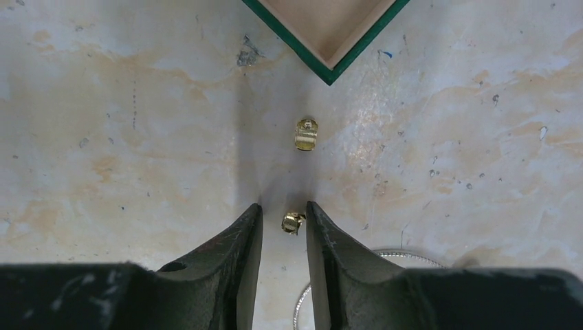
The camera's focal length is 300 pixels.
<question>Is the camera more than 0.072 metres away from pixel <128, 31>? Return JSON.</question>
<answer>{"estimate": true}</answer>
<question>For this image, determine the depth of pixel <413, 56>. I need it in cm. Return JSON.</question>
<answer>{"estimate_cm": 12.3}</answer>
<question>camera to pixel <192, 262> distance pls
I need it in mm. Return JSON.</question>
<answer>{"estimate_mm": 76}</answer>
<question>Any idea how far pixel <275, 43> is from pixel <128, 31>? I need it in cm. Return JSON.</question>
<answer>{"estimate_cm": 6.0}</answer>
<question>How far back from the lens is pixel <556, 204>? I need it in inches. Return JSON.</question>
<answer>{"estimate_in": 5.9}</answer>
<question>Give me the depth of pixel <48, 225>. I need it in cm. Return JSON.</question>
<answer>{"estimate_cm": 15.4}</answer>
